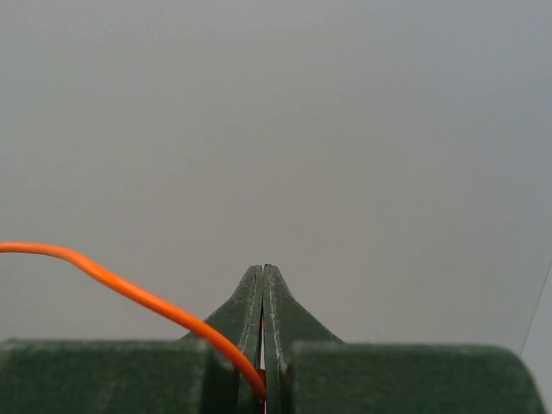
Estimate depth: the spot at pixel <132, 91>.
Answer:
approx. 44 centimeters
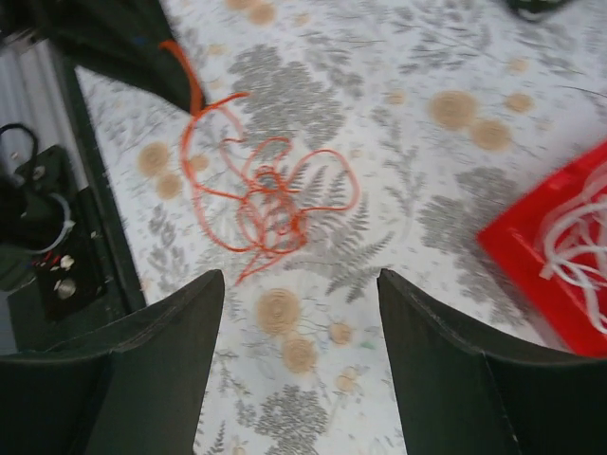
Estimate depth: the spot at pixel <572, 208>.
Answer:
approx. 24 centimeters
